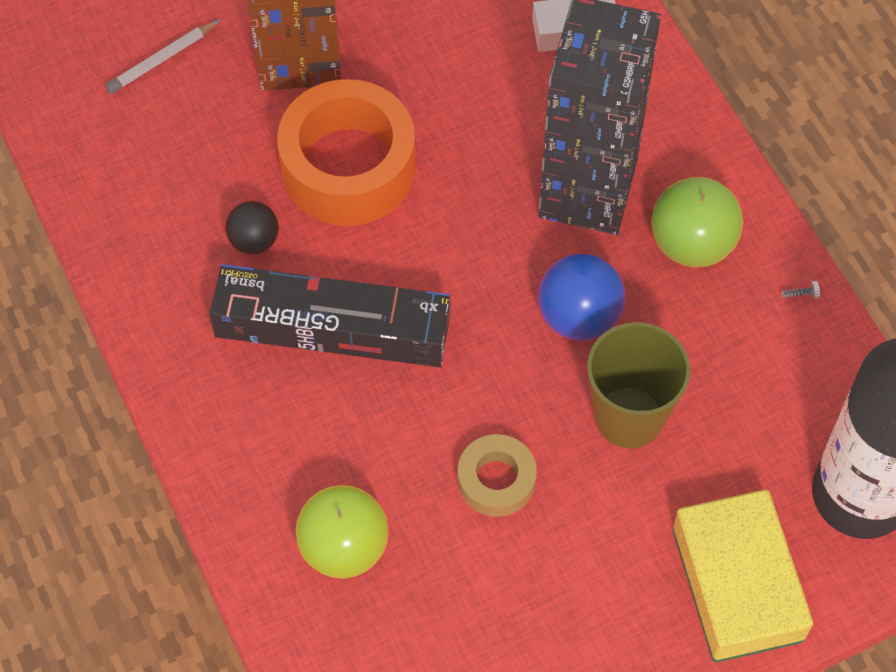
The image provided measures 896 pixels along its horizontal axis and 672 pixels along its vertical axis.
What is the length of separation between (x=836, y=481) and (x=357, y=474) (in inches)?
14.16

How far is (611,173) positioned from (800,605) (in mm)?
360

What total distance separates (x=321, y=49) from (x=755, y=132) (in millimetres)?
985

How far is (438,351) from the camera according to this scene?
4.934ft

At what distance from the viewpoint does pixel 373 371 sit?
1529 millimetres

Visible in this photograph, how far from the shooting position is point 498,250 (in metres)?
1.578

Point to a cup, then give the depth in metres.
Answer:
(636, 381), 1.510 metres

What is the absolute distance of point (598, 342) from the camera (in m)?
1.443

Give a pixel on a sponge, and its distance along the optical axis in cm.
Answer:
(741, 576), 140.9 cm

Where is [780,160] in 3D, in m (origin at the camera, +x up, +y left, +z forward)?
(0.220, -0.417, 2.436)

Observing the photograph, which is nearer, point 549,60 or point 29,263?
point 549,60

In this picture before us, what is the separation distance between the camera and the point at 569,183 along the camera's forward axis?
5.029ft

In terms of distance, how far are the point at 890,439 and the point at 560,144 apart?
350 mm

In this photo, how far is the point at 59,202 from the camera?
5.245 feet

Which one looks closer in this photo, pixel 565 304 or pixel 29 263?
pixel 565 304

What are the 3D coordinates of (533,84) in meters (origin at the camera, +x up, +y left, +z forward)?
(0.213, -0.072, 1.652)

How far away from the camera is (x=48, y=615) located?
2.165 meters

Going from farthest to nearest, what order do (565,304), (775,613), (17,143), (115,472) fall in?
1. (115,472)
2. (17,143)
3. (565,304)
4. (775,613)

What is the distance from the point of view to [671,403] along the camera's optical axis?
1420 mm
